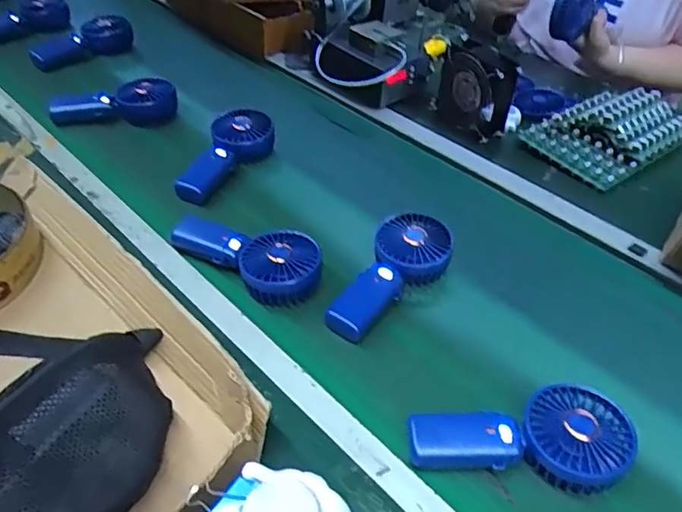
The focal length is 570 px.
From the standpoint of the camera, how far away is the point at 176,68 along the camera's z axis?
3.474ft

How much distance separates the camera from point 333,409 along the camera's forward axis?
0.514 metres

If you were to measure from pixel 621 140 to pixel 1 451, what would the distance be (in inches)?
32.86

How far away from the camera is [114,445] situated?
1.438 feet

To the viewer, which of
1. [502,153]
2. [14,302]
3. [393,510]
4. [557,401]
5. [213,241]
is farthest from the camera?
[502,153]

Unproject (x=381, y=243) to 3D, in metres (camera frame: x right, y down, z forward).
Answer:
(0.046, -0.014, 0.638)

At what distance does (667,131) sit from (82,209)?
0.831 metres

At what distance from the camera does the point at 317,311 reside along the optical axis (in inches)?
24.18

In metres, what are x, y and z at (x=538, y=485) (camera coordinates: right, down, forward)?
(0.164, 0.191, 0.472)

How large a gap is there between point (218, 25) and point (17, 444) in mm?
902

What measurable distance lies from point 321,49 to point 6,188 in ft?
1.710

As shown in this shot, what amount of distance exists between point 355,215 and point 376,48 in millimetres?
280

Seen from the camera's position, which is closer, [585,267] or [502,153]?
[585,267]

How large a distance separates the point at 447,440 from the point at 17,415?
33.1cm

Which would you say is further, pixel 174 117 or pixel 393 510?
pixel 174 117

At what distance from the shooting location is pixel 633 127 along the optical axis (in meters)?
0.842

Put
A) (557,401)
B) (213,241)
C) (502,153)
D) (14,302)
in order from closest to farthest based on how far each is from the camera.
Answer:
(557,401), (14,302), (213,241), (502,153)

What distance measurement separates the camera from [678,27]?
100.6 centimetres

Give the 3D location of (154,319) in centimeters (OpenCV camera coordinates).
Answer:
(-17.9, 6.1, 54.4)

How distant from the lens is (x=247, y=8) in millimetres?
1002

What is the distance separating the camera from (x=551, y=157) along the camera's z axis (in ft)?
2.728

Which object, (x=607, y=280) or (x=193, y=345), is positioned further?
(x=607, y=280)

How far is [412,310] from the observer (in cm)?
62.1
